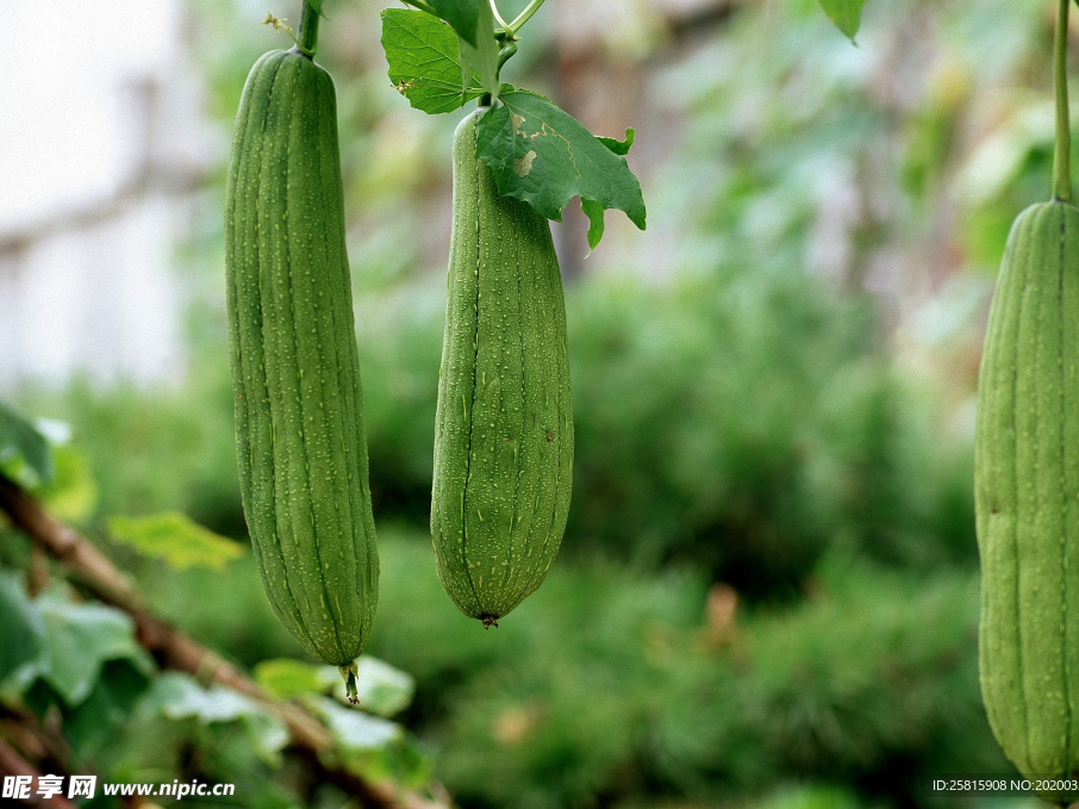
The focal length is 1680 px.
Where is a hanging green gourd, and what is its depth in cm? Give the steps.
Position in the image: (298, 359)
Opposite edges: (307, 7), (351, 701)
Size in the image = sqrt((351 - 307)^2 + (701 - 7)^2) = 695 px
Actual size ≈ 29.4 cm
Depth = focal length * actual size / size in the image = 1680 * 29.4 / 695 = 71.1 cm
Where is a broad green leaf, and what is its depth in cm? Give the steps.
Position in the image: (552, 157)
Opposite edges: (481, 119), (644, 212)
Size in the image = sqrt((644 - 481)^2 + (212 - 119)^2) = 188 px
Actual size ≈ 8.2 cm
Depth = focal length * actual size / size in the image = 1680 * 8.2 / 188 = 73.3 cm
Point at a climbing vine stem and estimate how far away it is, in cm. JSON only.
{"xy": [1062, 85], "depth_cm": 82.5}
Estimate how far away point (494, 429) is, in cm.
72.0
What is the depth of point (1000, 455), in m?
0.80
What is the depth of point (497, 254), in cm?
73.0
